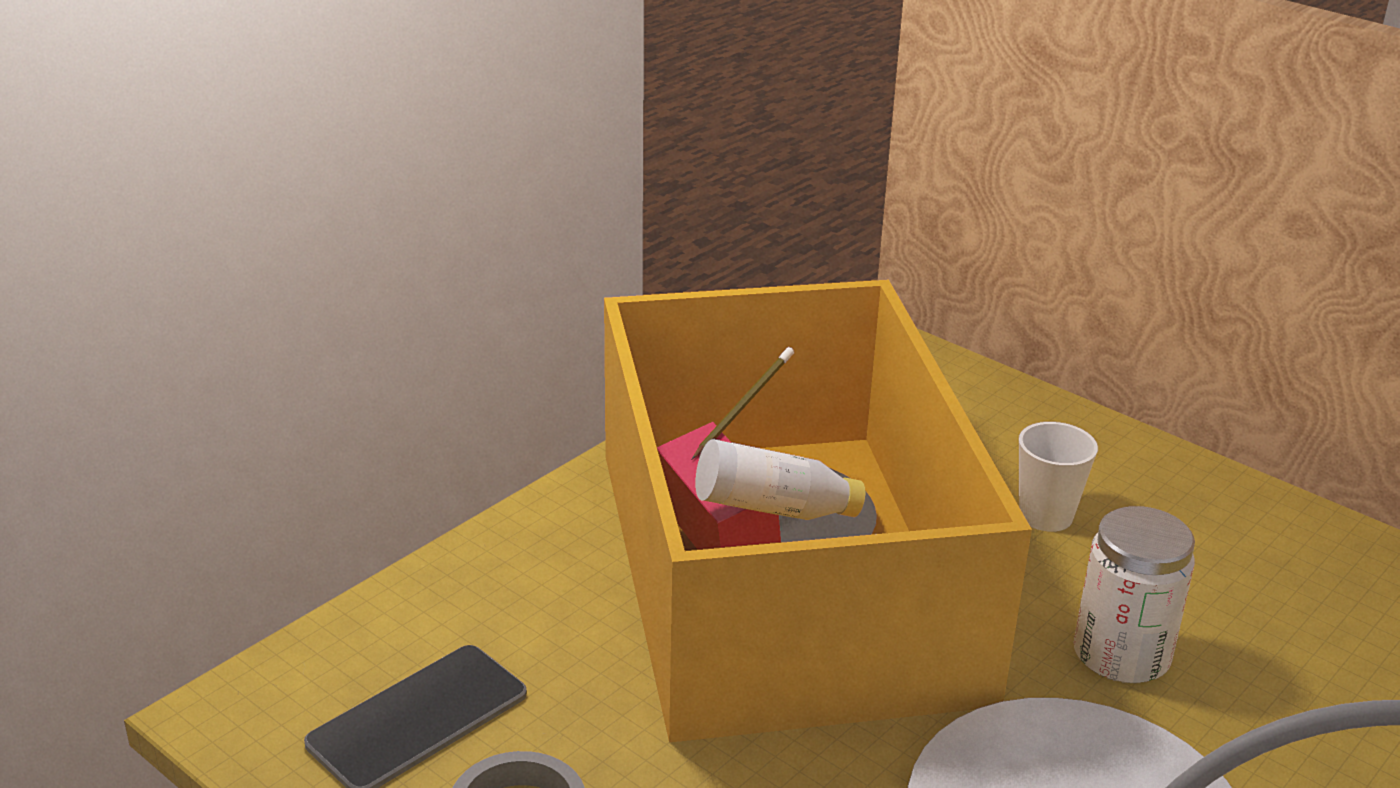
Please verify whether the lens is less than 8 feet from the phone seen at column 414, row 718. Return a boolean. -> true
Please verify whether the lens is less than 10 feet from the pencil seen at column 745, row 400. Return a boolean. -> true
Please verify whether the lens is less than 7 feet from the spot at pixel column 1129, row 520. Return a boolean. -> true
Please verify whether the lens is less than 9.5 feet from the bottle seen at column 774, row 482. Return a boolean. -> true
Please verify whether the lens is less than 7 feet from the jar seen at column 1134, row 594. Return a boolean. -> true
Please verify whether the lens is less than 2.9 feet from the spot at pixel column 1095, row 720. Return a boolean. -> false
